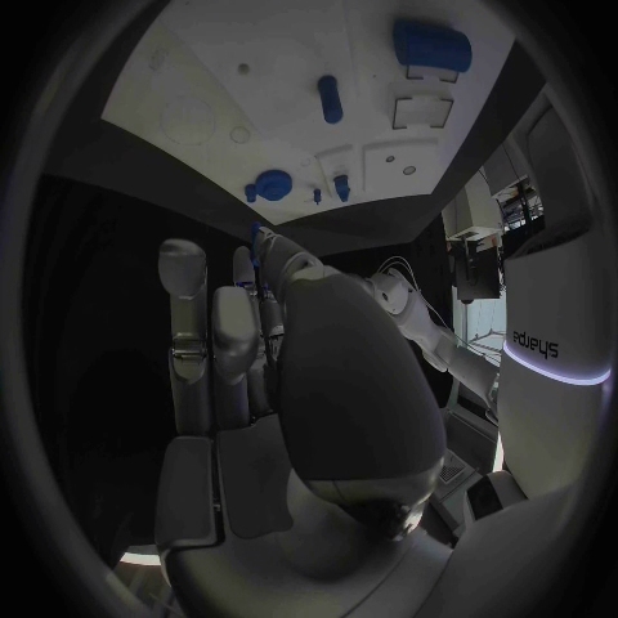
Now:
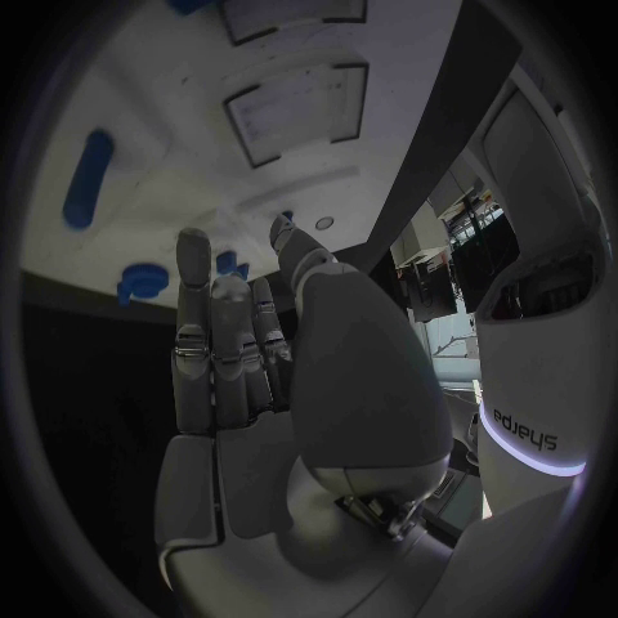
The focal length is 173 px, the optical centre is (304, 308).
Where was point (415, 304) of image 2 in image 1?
[460, 282]
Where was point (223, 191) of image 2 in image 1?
[363, 134]
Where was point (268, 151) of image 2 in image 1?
[402, 123]
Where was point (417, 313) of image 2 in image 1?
[461, 291]
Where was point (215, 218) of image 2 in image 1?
[349, 149]
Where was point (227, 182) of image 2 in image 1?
[368, 130]
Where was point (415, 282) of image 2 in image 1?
[463, 259]
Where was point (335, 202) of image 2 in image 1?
[419, 158]
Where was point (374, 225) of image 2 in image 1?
[438, 182]
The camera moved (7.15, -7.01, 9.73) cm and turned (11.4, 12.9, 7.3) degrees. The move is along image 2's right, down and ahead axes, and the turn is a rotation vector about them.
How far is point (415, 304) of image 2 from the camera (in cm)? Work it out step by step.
Same point in image 1: (460, 282)
Lens distortion: too large to triangulate
Depth ≈ 149.2 cm
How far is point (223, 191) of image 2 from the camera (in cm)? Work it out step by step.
Same point in image 1: (363, 134)
Lens distortion: too large to triangulate
Depth ≈ 11.1 cm
